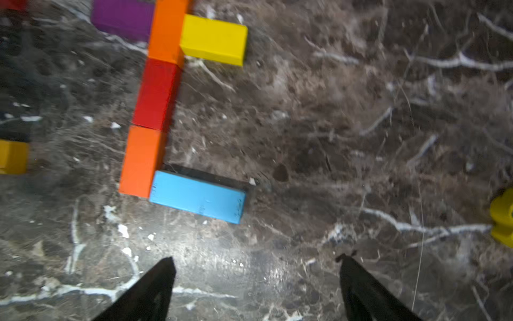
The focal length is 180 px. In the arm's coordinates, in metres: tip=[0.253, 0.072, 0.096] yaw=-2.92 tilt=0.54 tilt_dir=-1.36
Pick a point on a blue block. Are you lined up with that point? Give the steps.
Blue block: at (214, 201)
Where the gripper would land: (254, 225)
Gap right in the image: about -0.036 m
Gap up in the image: about 0.025 m
Image right, in the arm's axes = (cos(yaw), sin(yaw)) = (cos(-2.92), sin(-2.92)) = (-0.976, -0.220)
Image up, in the arm's axes = (-sin(yaw), cos(yaw)) = (0.220, -0.976)
Move = gap right * image right + gap up * image up = -0.036 * (-0.976, -0.220) + 0.025 * (0.220, -0.976) = (0.041, -0.016) m
Goal = tip + move = (0.253, 0.072) + (0.041, -0.016) = (0.294, 0.056) m
Distance to move = sqrt(0.041^2 + (-0.016)^2) = 0.044 m
Lined up (within 0.02 m)? 0.044 >= 0.02, so no
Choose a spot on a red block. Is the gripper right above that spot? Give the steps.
Red block: at (161, 76)
Where the gripper would land: (254, 225)
Gap right in the image: about -0.089 m
Gap up in the image: about 0.134 m
Image right, in the arm's axes = (cos(yaw), sin(yaw)) = (cos(-2.92), sin(-2.92)) = (-0.976, -0.220)
Image up, in the arm's axes = (-sin(yaw), cos(yaw)) = (0.220, -0.976)
Move = gap right * image right + gap up * image up = -0.089 * (-0.976, -0.220) + 0.134 * (0.220, -0.976) = (0.116, -0.111) m
Goal = tip + move = (0.253, 0.072) + (0.116, -0.111) = (0.369, -0.039) m
Distance to move = sqrt(0.116^2 + (-0.111)^2) = 0.161 m
Lined up (within 0.02 m)? 0.161 >= 0.02, so no
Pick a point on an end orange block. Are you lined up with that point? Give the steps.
End orange block: at (147, 141)
Where the gripper would land: (254, 225)
Gap right in the image: about -0.102 m
Gap up in the image: about 0.076 m
Image right, in the arm's axes = (cos(yaw), sin(yaw)) = (cos(-2.92), sin(-2.92)) = (-0.976, -0.220)
Image up, in the arm's axes = (-sin(yaw), cos(yaw)) = (0.220, -0.976)
Move = gap right * image right + gap up * image up = -0.102 * (-0.976, -0.220) + 0.076 * (0.220, -0.976) = (0.116, -0.052) m
Goal = tip + move = (0.253, 0.072) + (0.116, -0.052) = (0.369, 0.020) m
Distance to move = sqrt(0.116^2 + (-0.052)^2) = 0.127 m
Lined up (within 0.02 m)? 0.127 >= 0.02, so no
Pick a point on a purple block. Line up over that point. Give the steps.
Purple block: at (123, 18)
Where the gripper would land: (254, 225)
Gap right in the image: about -0.125 m
Gap up in the image: about 0.185 m
Image right, in the arm's axes = (cos(yaw), sin(yaw)) = (cos(-2.92), sin(-2.92)) = (-0.976, -0.220)
Image up, in the arm's axes = (-sin(yaw), cos(yaw)) = (0.220, -0.976)
Move = gap right * image right + gap up * image up = -0.125 * (-0.976, -0.220) + 0.185 * (0.220, -0.976) = (0.163, -0.153) m
Goal = tip + move = (0.253, 0.072) + (0.163, -0.153) = (0.416, -0.081) m
Distance to move = sqrt(0.163^2 + (-0.153)^2) = 0.224 m
Lined up before moving (within 0.02 m)? 0.224 >= 0.02, so no
